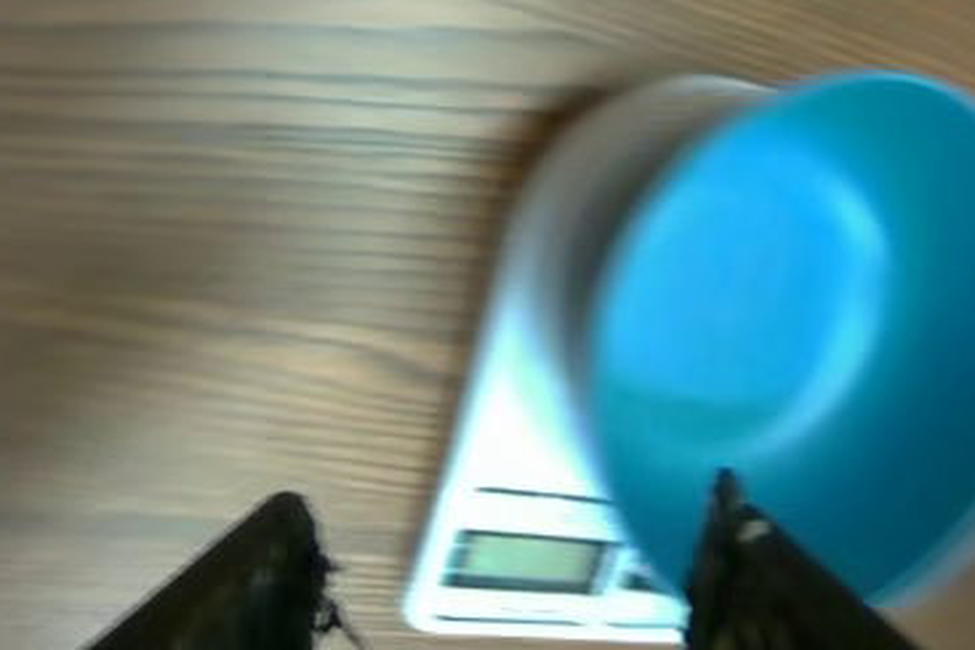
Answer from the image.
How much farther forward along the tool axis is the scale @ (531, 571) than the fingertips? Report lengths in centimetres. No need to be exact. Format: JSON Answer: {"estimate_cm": 16}
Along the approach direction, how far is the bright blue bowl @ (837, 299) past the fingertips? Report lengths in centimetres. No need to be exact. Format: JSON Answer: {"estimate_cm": 21}
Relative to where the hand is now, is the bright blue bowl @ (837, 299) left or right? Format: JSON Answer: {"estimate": "right"}
